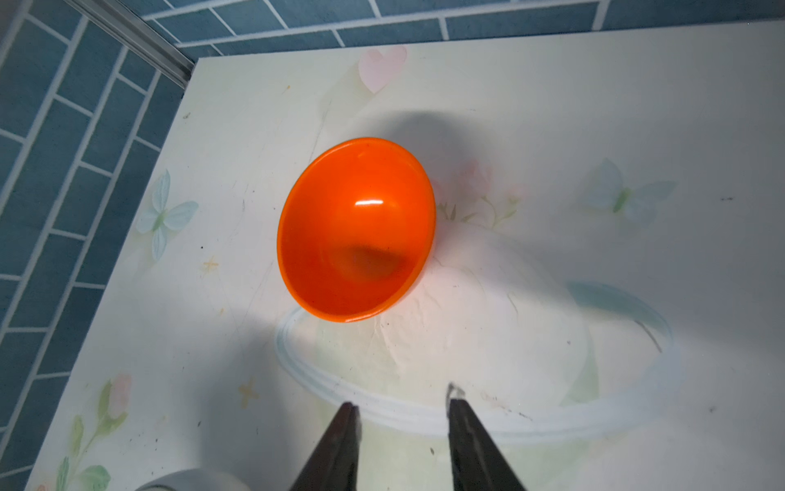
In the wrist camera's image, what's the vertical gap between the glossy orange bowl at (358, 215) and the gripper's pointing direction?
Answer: up: 1.3 cm
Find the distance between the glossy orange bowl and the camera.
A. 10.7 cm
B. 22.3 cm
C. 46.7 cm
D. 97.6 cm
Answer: B. 22.3 cm
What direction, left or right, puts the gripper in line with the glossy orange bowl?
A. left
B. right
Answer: A. left
